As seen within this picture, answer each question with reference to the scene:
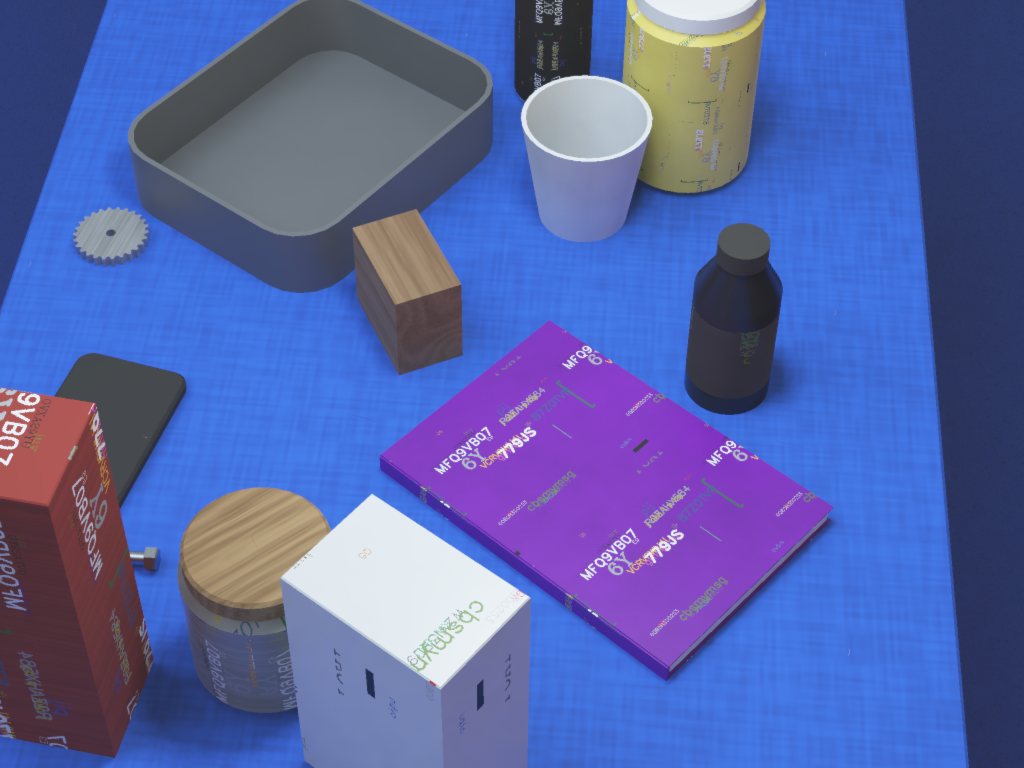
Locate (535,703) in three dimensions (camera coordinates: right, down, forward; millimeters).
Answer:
(13, 172, 1079)

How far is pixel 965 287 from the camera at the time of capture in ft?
7.547

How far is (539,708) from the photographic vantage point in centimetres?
107.7

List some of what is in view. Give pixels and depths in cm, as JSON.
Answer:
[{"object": "bin", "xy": [311, 139], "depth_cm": 137.8}, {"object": "bottle", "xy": [733, 323], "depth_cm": 115.7}]

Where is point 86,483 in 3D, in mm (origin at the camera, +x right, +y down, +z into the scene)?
(-199, 47, 942)

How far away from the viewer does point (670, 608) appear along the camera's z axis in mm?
1105

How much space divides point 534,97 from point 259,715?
1.463 ft

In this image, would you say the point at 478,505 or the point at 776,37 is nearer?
the point at 478,505

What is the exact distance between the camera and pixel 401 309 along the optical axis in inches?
47.05

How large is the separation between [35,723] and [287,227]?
0.405m

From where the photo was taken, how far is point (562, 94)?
4.280ft

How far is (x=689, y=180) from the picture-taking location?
1.331 meters

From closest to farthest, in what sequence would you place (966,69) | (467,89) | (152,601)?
(152,601)
(467,89)
(966,69)

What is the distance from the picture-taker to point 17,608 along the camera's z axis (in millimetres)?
965

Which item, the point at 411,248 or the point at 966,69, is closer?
the point at 411,248

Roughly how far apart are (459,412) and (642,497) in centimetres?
12.4

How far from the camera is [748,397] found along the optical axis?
1.208m

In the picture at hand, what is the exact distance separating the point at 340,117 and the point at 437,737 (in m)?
0.588
